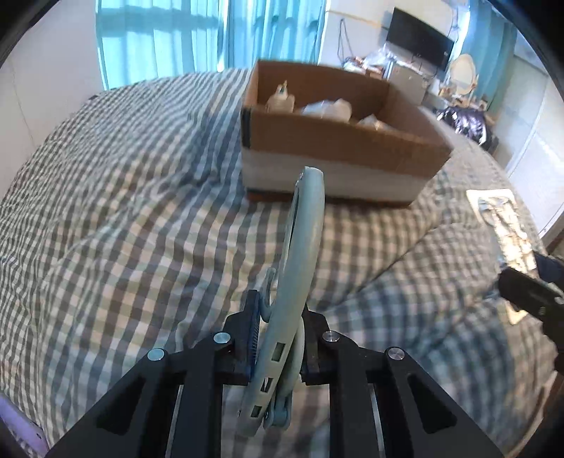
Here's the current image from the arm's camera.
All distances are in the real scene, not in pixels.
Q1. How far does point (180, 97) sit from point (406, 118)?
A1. ~42.7 centimetres

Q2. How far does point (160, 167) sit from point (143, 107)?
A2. ~25.3 centimetres

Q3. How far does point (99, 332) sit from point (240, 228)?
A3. ~16.4 centimetres

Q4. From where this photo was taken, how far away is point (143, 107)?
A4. ~32.6 centimetres

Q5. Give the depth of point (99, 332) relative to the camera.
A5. ~12.0 centimetres

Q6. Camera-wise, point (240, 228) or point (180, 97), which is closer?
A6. point (240, 228)

